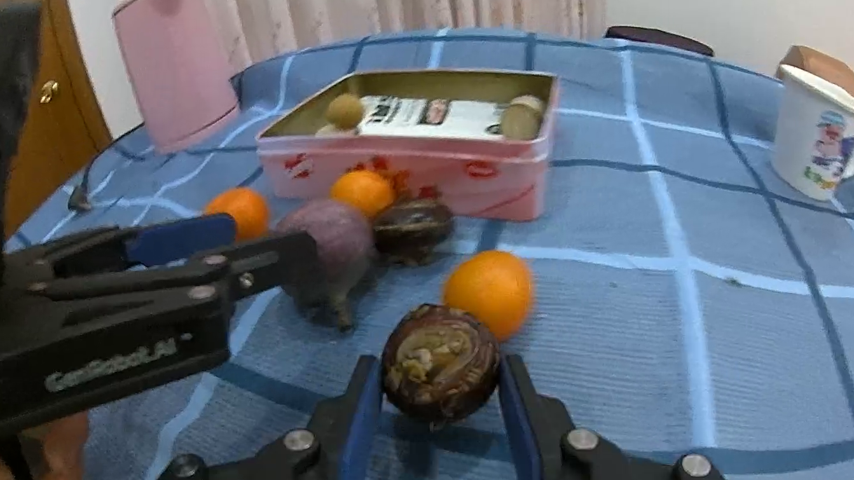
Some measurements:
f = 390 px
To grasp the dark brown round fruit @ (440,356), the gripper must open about 3 centimeters.
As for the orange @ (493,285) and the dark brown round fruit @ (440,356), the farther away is the orange.
